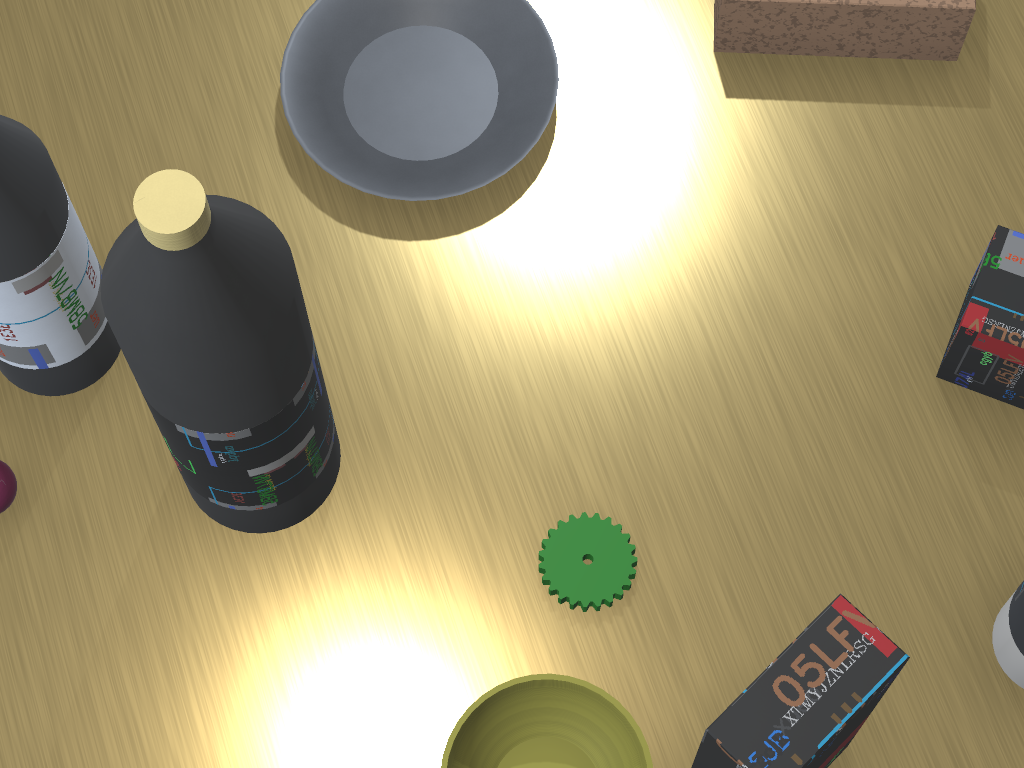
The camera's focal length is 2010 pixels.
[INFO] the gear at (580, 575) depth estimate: 1.08 m
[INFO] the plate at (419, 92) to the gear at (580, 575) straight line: 0.32 m
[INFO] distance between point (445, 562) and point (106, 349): 0.22 m
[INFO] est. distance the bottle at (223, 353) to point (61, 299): 0.19 m
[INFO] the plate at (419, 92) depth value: 1.20 m
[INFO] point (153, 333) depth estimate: 0.88 m
